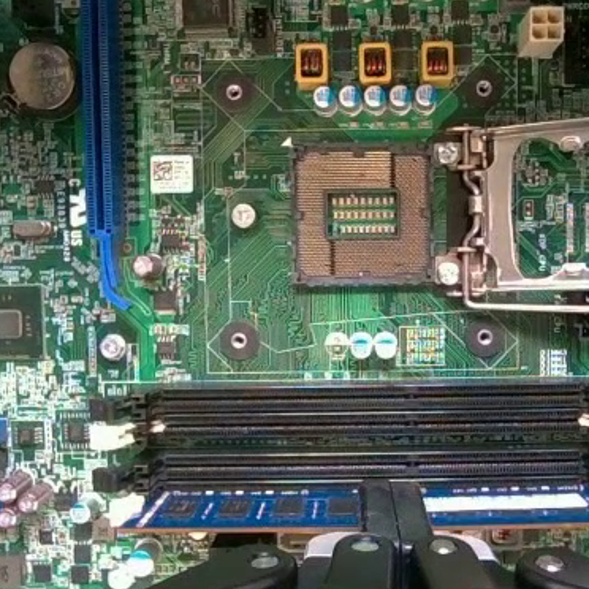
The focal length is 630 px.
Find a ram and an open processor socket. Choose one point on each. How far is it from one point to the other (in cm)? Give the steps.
Ram: at (265, 505), depth ≈ 18.1 cm
Open processor socket: at (361, 214), depth ≈ 18.9 cm
Gap in the image plane ≈ 9.0 cm
Depth gap = 18.9 − 18.1 = 0.8 cm
Total distance = √(gap in the image plane² + depth gap²) = √(9.0² + 0.8²) = 9.0 cm
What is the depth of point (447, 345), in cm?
19.1
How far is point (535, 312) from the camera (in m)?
0.190
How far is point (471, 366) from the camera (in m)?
0.191
